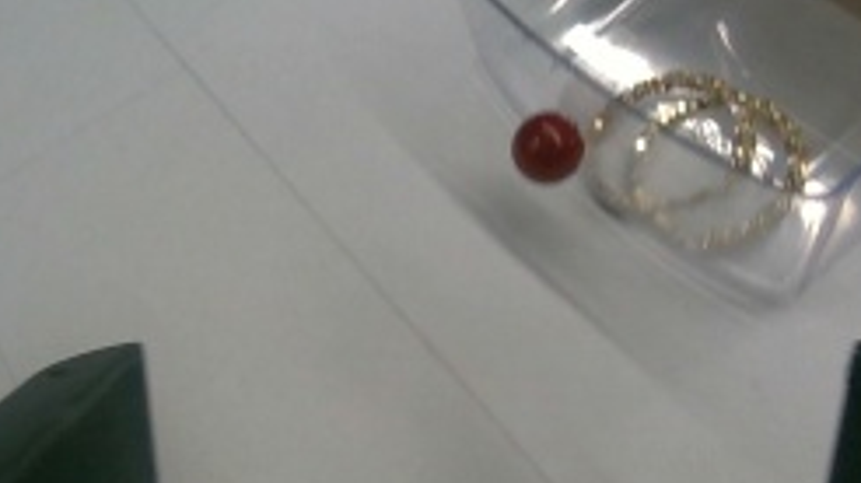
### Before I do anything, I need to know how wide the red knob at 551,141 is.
1.6 cm

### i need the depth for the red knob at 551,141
17.5 cm

